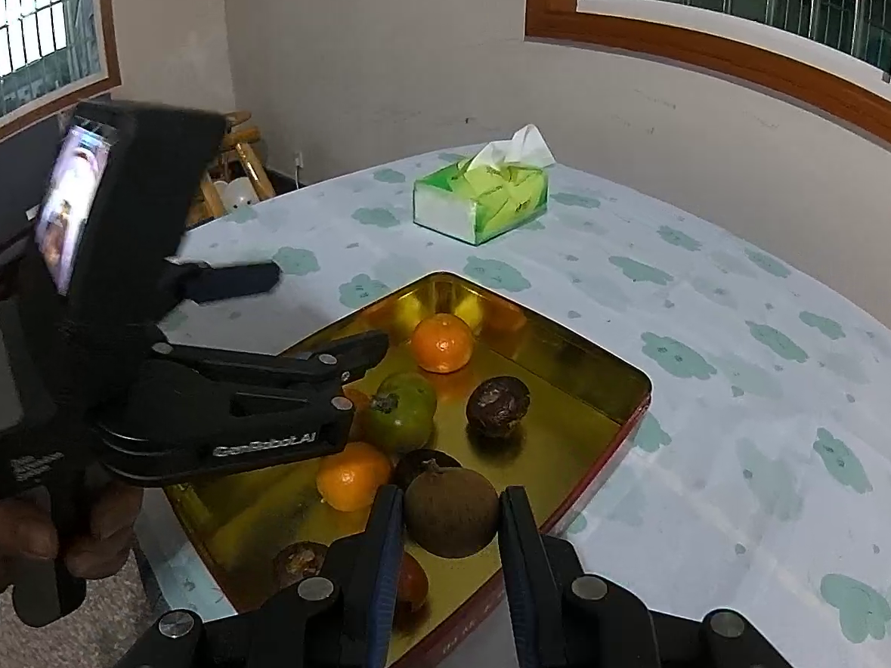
Which statement about distance from the camera is true: the dark wrinkled fruit at (497, 403) is nearer or the round brown fruit at (453, 513) is nearer?
the round brown fruit is nearer

Suppose a robot drags the golden tin tray at (634, 386) a little to the right. Relative to the image, is that toward the centre or away from the centre?
away from the centre

A rope from the camera is just long enough to reach the dark wrinkled fruit at (497, 403). Would it reach the round brown fruit at (453, 513) too?
yes

